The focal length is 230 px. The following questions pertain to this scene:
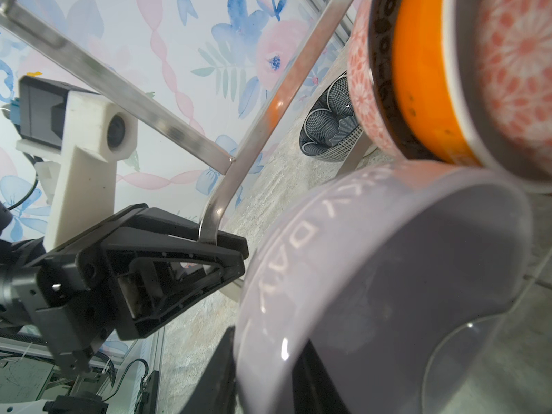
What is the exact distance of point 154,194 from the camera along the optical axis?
0.525 metres

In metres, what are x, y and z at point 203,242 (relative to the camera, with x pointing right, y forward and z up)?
(-0.048, 0.150, -0.022)

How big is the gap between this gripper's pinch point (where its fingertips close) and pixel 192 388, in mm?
336

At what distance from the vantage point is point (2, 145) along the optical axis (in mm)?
397

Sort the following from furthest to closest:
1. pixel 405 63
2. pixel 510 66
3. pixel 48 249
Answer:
pixel 48 249, pixel 405 63, pixel 510 66

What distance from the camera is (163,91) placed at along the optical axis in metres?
0.458

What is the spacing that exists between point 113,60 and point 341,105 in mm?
417

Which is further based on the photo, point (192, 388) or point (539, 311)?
point (192, 388)

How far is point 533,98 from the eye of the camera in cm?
6.6

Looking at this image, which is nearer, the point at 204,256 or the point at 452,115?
the point at 452,115

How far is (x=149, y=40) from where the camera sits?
42.1 centimetres

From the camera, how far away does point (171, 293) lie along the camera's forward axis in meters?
0.152

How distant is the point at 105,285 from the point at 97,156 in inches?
2.80

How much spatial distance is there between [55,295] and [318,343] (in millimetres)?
138

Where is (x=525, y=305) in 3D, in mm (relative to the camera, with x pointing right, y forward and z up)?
(135, 133, -50)

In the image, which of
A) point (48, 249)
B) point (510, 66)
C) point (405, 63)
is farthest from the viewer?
point (48, 249)

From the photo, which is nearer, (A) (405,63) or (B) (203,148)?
(A) (405,63)

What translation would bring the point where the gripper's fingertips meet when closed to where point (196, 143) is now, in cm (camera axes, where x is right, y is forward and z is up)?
(-4.2, 4.0, 8.5)

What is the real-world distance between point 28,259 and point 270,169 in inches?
15.08

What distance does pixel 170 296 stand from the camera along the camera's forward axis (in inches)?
5.95

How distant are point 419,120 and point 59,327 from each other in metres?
0.194

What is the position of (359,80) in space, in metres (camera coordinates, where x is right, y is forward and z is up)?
(0.039, 0.111, 0.056)

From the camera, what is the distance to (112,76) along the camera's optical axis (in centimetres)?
11.2

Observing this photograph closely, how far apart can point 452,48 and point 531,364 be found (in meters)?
0.148

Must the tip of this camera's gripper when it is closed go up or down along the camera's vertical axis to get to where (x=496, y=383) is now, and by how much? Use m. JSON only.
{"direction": "down", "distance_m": 0.036}

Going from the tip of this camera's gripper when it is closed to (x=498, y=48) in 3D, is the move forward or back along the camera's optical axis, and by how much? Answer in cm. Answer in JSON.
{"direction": "back", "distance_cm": 2.6}

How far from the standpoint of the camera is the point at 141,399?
0.411 m
